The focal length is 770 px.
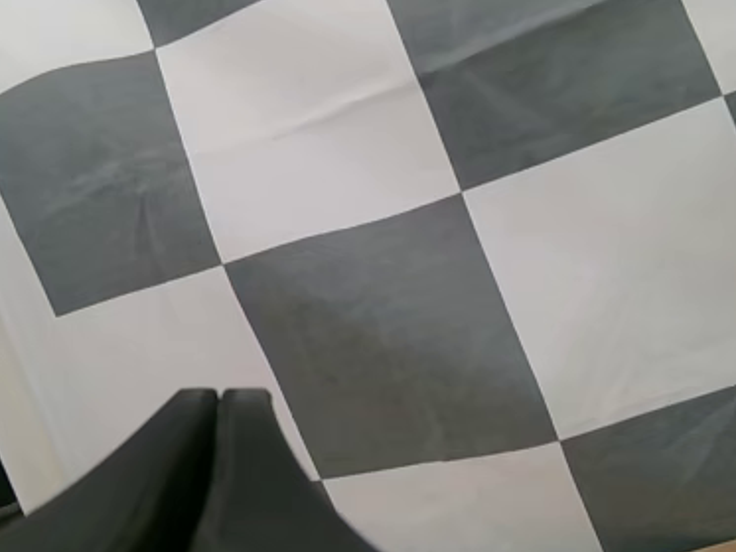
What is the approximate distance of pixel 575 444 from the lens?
459 mm

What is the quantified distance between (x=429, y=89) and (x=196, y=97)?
149mm

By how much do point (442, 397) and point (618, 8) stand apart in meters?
0.251

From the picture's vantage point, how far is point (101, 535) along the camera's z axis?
72mm

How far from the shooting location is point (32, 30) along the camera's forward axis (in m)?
0.495

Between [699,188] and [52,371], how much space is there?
0.449m

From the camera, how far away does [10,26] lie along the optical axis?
0.497 m

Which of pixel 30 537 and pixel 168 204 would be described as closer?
pixel 30 537

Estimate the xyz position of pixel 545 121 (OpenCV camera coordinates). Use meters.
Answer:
(0.105, -0.092, 0.460)

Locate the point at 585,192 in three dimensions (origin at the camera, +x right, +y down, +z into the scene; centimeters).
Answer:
(12.7, -5.0, 46.0)

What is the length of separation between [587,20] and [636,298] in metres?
0.165

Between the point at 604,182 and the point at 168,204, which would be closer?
the point at 604,182

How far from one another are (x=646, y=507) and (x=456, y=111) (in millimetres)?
253

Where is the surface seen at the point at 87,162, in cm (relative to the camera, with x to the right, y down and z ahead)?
(-18.9, -7.6, 50.0)

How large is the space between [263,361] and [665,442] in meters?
0.242

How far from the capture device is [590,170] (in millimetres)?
459

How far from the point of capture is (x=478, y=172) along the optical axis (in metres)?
0.469

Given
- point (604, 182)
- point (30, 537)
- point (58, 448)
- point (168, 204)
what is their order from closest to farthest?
point (30, 537) → point (604, 182) → point (168, 204) → point (58, 448)

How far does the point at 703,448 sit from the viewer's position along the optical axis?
1.475ft

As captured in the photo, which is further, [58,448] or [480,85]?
[58,448]

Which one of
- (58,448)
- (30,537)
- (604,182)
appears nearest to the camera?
(30,537)

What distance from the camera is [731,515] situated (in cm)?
44.6

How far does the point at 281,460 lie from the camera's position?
0.097 meters
